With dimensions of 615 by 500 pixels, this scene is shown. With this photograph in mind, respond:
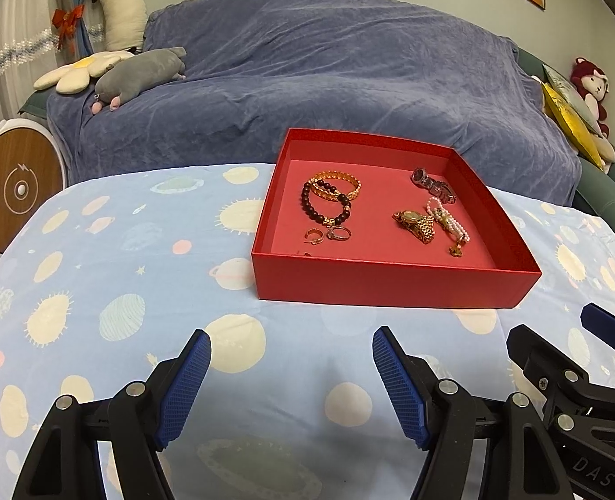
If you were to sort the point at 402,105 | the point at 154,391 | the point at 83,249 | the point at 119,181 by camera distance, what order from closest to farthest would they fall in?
the point at 154,391
the point at 83,249
the point at 119,181
the point at 402,105

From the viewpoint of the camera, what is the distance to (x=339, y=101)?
2.335ft

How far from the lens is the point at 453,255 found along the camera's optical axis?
0.250 m

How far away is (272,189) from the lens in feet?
0.799

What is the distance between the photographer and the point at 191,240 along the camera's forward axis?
0.816 ft

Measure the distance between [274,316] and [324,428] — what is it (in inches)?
3.49

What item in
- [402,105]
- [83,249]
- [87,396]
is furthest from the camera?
[402,105]

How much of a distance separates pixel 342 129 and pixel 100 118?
87.1 centimetres

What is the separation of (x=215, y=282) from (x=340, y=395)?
0.132 metres

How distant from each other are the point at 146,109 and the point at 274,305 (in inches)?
34.77

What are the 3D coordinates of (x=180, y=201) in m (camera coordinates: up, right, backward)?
(0.059, -0.150, -0.297)

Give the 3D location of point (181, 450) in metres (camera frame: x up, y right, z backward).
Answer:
(-0.121, -0.075, -0.118)

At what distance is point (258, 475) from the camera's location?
4.50 inches

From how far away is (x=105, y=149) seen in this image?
0.732m

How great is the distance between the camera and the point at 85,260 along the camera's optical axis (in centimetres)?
22.3

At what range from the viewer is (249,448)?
126 mm

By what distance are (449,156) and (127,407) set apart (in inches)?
16.92

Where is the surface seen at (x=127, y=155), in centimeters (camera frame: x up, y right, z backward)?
(33.9, -61.6, -75.4)

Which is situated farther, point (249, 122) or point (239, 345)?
point (249, 122)

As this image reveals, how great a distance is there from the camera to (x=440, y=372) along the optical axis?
0.165m

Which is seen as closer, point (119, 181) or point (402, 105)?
point (119, 181)

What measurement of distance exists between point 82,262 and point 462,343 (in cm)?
37.2

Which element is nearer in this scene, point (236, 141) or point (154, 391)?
point (154, 391)
